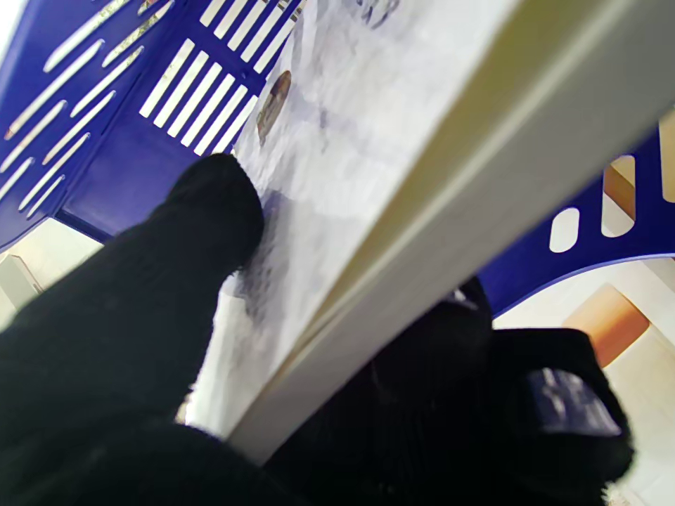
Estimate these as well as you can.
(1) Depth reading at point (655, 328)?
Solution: That's 15.8in.
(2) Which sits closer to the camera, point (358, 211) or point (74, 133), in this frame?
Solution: Point (358, 211) sits closer.
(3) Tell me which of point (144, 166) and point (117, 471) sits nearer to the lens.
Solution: Point (117, 471) sits closer.
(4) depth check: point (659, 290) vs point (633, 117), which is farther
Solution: Point (659, 290) is deeper.
